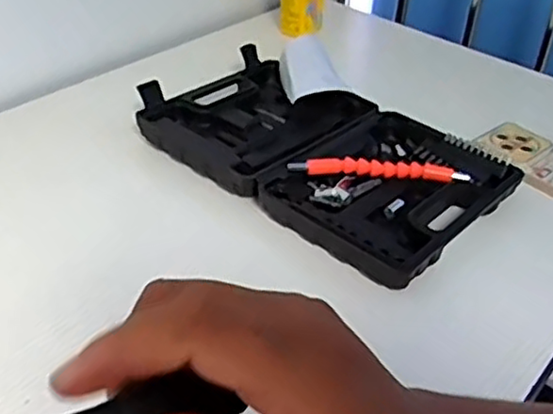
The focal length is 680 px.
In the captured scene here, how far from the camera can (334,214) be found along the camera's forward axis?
1.959ft

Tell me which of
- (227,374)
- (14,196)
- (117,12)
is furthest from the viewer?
(117,12)

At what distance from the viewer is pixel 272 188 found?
61.6cm

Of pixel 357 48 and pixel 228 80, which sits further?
pixel 357 48

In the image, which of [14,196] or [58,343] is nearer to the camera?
[58,343]

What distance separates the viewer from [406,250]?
1.877 ft

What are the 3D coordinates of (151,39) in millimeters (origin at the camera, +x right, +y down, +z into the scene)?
(-254, -340, 1392)

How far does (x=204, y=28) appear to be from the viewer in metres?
1.377

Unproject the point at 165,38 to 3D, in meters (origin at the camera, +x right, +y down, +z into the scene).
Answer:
(-0.226, -0.344, 1.392)

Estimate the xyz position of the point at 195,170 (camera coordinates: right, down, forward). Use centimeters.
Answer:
(-8.1, -3.6, 68.2)

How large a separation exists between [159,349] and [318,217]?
1.375ft

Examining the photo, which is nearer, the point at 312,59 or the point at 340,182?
the point at 340,182

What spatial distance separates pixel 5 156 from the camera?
678 mm

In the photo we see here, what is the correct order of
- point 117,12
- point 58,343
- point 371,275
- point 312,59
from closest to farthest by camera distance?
point 58,343
point 371,275
point 312,59
point 117,12

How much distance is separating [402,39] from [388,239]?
0.570m

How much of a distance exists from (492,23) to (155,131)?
74.3cm

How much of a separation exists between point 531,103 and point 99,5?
2.806 feet

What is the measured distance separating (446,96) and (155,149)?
550 millimetres

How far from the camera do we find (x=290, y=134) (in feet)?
2.443

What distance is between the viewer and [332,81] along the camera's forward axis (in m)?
0.797

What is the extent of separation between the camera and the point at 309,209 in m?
0.598

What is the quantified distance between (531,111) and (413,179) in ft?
1.391

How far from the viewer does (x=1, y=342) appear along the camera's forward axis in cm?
49.2
